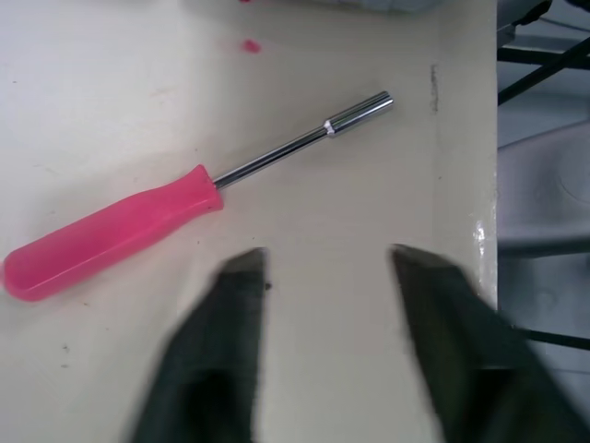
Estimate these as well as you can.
Quick one: depth of the screwdriver at (111, 232)? 13.5 centimetres
depth of point (293, 167) 15.1 centimetres
What's the distance to point (61, 237) from the camera position? 13.4 centimetres
